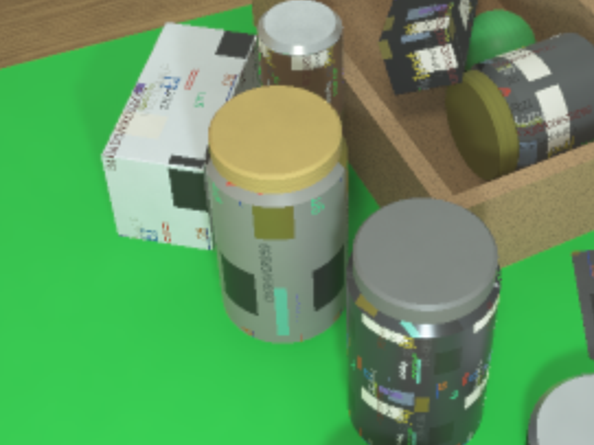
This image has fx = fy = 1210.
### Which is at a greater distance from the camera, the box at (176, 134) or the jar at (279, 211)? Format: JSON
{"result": "box"}

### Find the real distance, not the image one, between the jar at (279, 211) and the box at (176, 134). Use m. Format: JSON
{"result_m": 0.138}

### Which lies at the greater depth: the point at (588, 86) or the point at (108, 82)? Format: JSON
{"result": "point at (108, 82)"}

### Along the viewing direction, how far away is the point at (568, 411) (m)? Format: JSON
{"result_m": 0.670}

